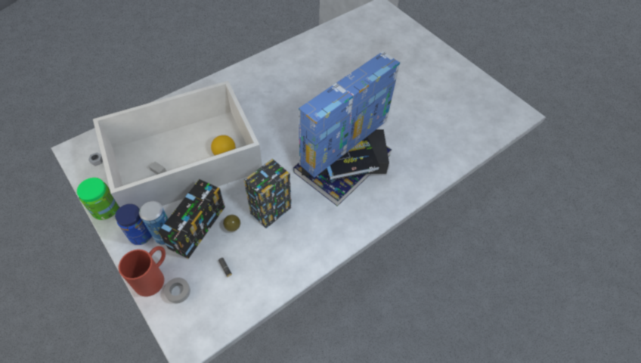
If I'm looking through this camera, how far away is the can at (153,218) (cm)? About 103.4 centimeters from the camera.
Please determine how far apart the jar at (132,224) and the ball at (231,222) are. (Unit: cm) Roughly 23.1 centimeters.
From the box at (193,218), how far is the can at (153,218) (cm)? Straight line: 9.0 centimeters.
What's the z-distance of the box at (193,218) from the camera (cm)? 107.8 centimeters from the camera.
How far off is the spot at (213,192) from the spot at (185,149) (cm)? That's roughly 25.8 centimeters.
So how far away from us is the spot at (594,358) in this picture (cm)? The depth is 189.1 centimeters.
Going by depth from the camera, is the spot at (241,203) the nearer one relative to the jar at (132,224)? no
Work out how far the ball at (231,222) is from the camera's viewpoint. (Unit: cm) 113.6 centimeters from the camera.
